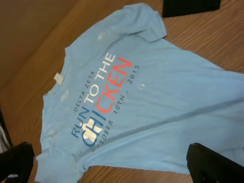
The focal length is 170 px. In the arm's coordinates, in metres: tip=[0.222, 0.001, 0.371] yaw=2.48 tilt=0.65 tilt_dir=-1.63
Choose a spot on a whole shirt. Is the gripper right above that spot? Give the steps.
Whole shirt: pixel (142, 96)
Going straight down, the gripper lands at: (166, 117)
Offset right in the picture ≈ -0.067 m
Offset up in the picture ≈ 0.057 m
Picture right, in the arm's axes = (cos(yaw), sin(yaw)) = (cos(2.48), sin(2.48)) = (-0.789, 0.614)
Picture up, in the arm's axes = (-sin(yaw), cos(yaw)) = (-0.614, -0.789)
Move = offset right × picture right + offset up × picture up = -0.067 × (-0.789, 0.614) + 0.057 × (-0.614, -0.789) = (0.018, -0.086) m
Goal = tip + move = (0.222, 0.001) + (0.018, -0.086) = (0.240, -0.085) m
Distance to move = √(0.018² + (-0.086)²) = 0.088 m
Lined up (within 0.02 m)? 0.088 ≥ 0.02, so no
